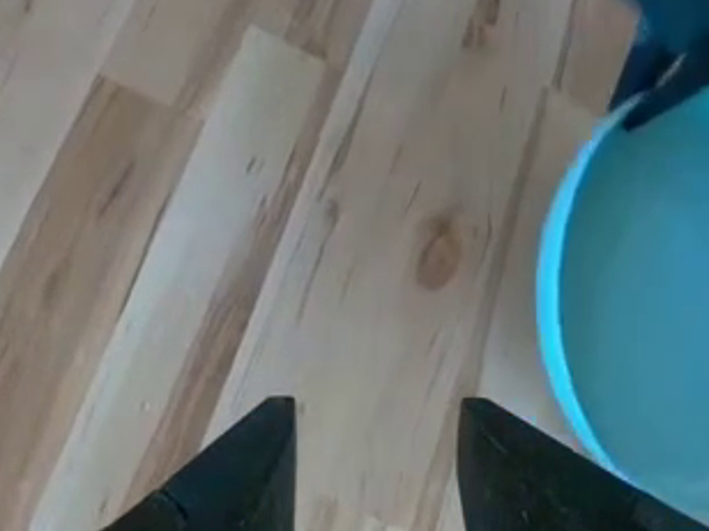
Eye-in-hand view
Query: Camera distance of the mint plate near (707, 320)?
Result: 0.358m.
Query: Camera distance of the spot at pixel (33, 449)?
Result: 0.244m.
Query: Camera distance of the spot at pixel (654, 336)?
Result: 0.345m.
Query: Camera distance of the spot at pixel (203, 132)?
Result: 0.292m.
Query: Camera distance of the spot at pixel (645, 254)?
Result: 0.352m.
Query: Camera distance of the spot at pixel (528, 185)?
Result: 0.342m.
